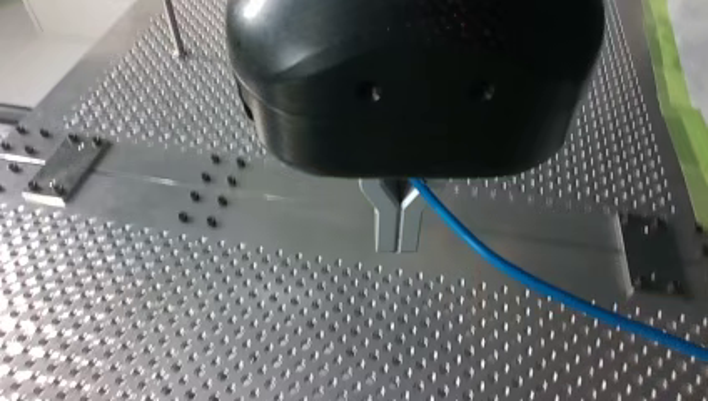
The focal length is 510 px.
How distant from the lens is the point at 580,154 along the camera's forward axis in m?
0.604

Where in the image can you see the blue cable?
[520,278]

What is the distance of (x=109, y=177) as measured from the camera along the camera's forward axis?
561 millimetres

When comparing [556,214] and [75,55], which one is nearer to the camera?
[556,214]

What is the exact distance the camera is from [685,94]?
68.6 centimetres

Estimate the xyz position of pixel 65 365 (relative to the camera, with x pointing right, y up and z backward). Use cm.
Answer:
(-24.5, -12.4, -42.4)

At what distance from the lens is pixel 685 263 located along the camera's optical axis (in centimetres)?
50.4

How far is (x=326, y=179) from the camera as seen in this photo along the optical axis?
567 millimetres

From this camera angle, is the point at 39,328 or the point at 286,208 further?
the point at 286,208

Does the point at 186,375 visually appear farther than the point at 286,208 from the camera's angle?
No

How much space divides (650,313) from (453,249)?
0.610ft

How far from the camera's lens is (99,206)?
1.753ft

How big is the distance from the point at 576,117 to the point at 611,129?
0.044 meters

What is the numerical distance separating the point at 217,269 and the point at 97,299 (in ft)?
0.353

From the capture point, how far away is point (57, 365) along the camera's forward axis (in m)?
0.424

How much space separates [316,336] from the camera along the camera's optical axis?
448mm

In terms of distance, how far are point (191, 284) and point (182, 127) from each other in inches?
9.02

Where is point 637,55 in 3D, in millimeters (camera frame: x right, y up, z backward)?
(404, 234, -742)
